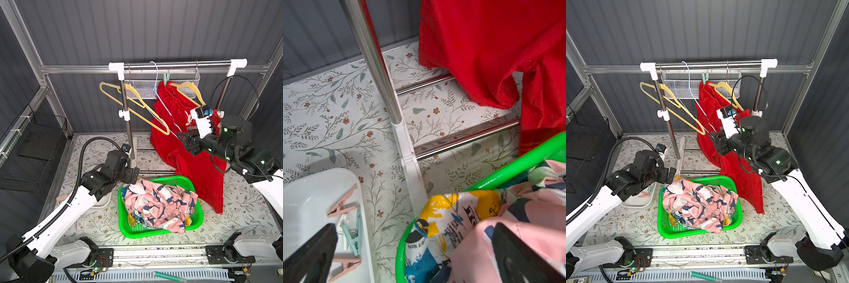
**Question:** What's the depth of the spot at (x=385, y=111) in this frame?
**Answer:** ~39 cm

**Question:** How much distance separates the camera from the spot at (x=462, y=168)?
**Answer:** ~34 cm

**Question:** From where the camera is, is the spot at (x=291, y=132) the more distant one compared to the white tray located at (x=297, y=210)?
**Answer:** yes

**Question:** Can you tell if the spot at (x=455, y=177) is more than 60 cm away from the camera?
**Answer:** no

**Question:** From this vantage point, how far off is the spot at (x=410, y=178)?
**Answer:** ~29 cm

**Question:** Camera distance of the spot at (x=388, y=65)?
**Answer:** ~45 cm

